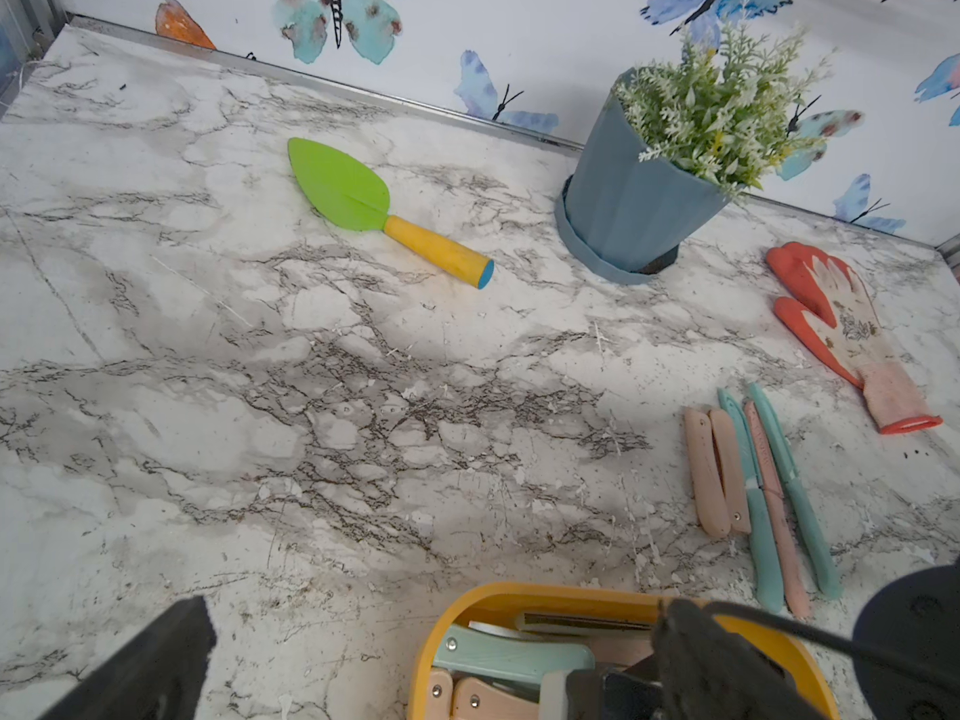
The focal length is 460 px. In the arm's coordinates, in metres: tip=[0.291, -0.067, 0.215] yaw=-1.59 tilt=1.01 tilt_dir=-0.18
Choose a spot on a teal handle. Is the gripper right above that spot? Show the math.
Teal handle: pixel (808, 526)
Where the gripper would land: (336, 633)
Error right in the image ≈ 0.379 m
Error up in the image ≈ 0.072 m
Image right, in the arm's axes = (cos(yaw), sin(yaw)) = (cos(-1.59), sin(-1.59)) = (-0.019, -1.000)
Image up, in the arm's axes = (-sin(yaw), cos(yaw)) = (1.000, -0.019)
Move = error right · image right + error up · image up = 0.379 · (-0.019, -1.000) + 0.072 · (1.000, -0.019) = (0.065, -0.380) m
Goal = tip + move = (0.291, -0.067) + (0.065, -0.380) = (0.356, -0.447) m
Length of the move = √(0.065² + (-0.380)²) = 0.386 m
Lined up (within 0.02 m)? 0.386 ≥ 0.02, so no
